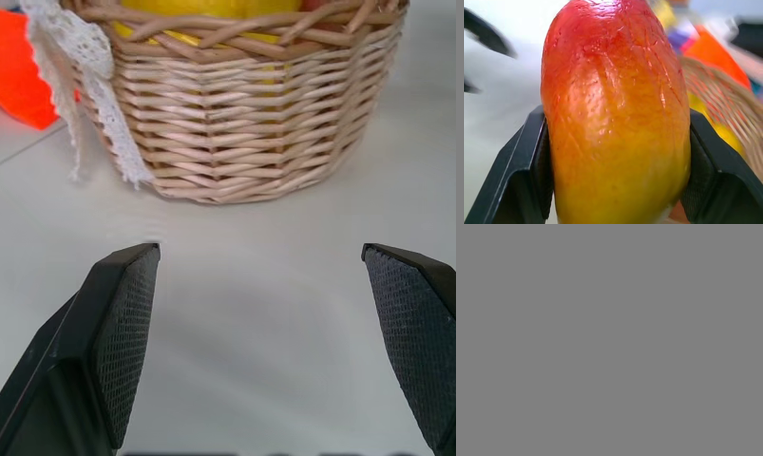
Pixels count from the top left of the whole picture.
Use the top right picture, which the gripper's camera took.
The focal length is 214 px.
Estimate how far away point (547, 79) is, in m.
0.069
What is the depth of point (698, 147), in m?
0.064
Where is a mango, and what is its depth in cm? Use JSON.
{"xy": [615, 111], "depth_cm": 5.7}
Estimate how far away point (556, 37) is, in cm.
7.2
